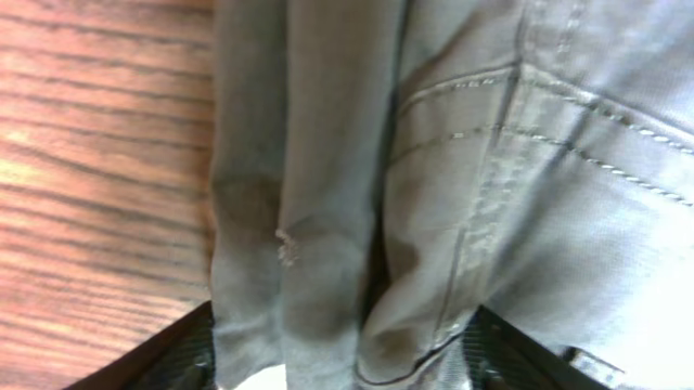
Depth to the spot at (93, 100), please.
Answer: 0.076 m
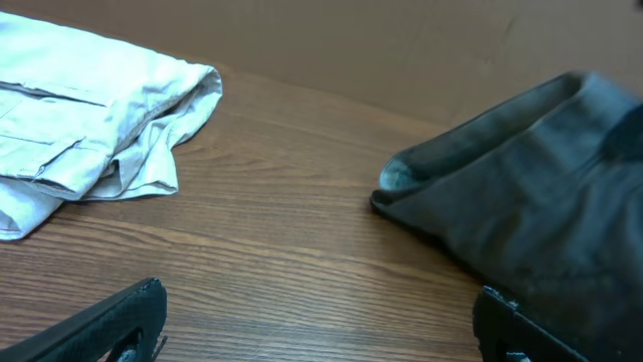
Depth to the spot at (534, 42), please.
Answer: 0.552 m
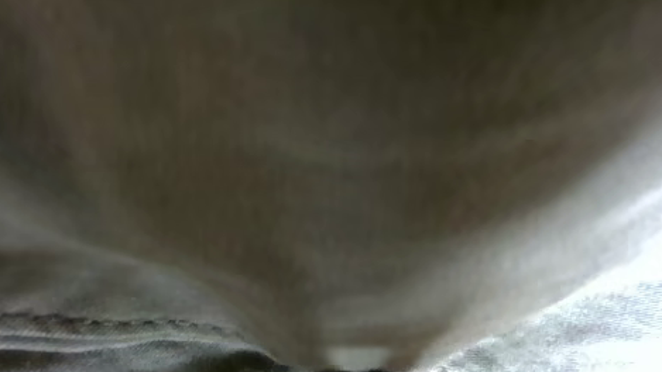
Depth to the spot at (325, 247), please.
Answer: 0.076 m
